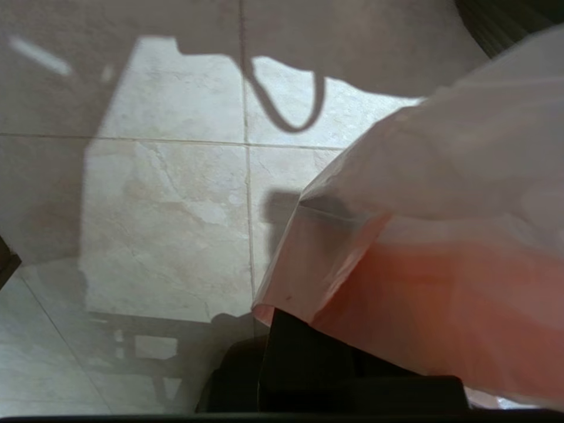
Q: Need the closer of point 220,39 and point 80,144 to the camera.
A: Point 220,39.
Q: Say whether point 389,70 is located less than 20 in from the camera that shot this. Answer yes or no.
A: Yes.
Q: Point 164,195 is how far from the camera? Measure in inches.
A: Roughly 16.0 in.
Q: Give me the depth of point 108,37. Measure in inches.
A: Roughly 12.1 in.
Q: Point 77,167 or point 39,36: which one is nearer the camera?
A: Point 39,36.
Q: how far between point 77,167 and point 39,36
Measure in inches.
A: Roughly 4.9 in.
